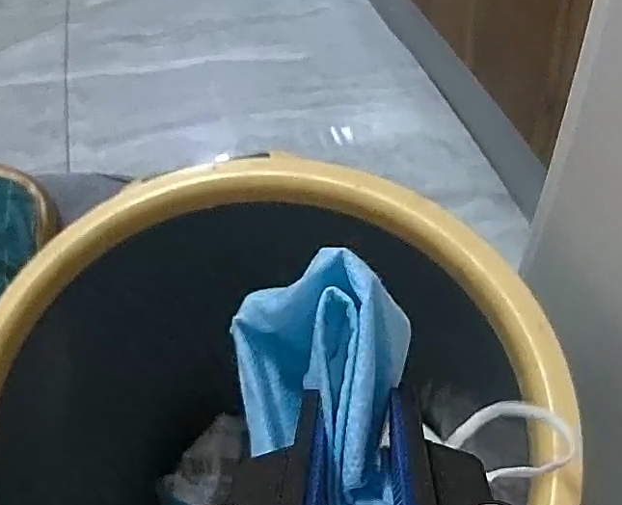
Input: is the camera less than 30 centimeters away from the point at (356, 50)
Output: No.
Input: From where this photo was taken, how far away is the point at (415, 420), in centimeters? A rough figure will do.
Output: Approx. 10 centimeters.
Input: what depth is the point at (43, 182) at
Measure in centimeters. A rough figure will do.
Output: Approx. 38 centimeters.
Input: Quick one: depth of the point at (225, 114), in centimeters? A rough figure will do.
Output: Approx. 69 centimeters.
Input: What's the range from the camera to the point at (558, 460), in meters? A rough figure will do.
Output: Approx. 0.18 meters.
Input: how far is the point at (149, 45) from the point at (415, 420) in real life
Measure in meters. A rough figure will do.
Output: Approx. 0.80 meters.
